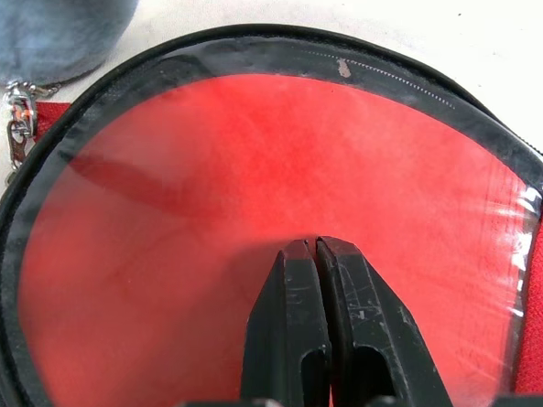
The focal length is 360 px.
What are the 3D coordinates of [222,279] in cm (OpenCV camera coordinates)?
(-1.4, 2.2, 10.3)

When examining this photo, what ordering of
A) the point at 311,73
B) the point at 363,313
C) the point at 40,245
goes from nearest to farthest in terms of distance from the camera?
the point at 363,313 → the point at 40,245 → the point at 311,73

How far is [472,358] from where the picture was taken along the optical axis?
0.10 metres

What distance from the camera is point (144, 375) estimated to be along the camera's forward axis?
0.09 metres

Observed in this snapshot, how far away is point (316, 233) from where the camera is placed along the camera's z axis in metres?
0.11

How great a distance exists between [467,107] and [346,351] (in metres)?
0.11

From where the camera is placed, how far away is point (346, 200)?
0.12 m

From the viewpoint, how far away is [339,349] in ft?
0.20

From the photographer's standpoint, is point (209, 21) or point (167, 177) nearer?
point (167, 177)

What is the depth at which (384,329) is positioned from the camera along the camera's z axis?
0.06 m

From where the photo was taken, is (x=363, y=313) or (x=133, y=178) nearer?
(x=363, y=313)

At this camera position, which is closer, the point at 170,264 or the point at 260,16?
the point at 170,264

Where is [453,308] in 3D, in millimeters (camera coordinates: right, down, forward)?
(54, 31, 105)

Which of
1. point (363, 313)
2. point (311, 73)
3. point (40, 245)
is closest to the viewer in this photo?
point (363, 313)

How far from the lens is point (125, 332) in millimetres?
94

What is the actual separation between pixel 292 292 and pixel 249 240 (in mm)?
41

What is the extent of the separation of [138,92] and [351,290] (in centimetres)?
9.0

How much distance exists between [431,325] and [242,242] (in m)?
0.06

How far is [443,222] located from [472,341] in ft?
0.12

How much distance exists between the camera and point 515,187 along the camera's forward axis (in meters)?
0.13

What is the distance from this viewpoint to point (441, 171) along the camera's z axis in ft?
0.41

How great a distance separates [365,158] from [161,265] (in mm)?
74

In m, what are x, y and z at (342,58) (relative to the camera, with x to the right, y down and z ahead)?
(0.026, -0.054, 0.133)
